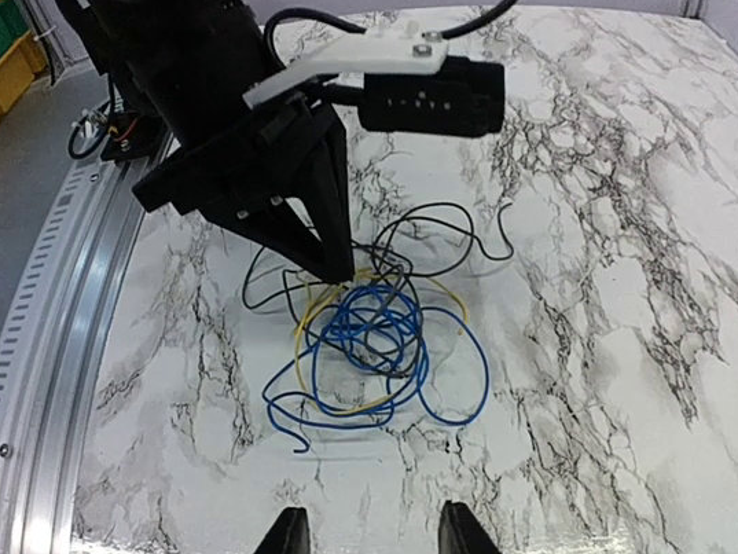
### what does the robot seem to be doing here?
untangling or picking up wires

### How far away from the viewer does point (x=228, y=242) sit (mm)? Number only.
346

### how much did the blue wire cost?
i can't tell the price of the blue wire from a photo.

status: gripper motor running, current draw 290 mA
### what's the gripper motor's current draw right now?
290 mA

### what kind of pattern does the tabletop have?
it has a white marble look with dark, branching veins.

### The blue coil at (x=356, y=325) — depth (mm)? Number only.
293

### How much distance separates the camera from point (x=628, y=173) (mm)? Number only.
345

### i need the depth for point (x=663, y=395)
Answer in mm. Number only.
242

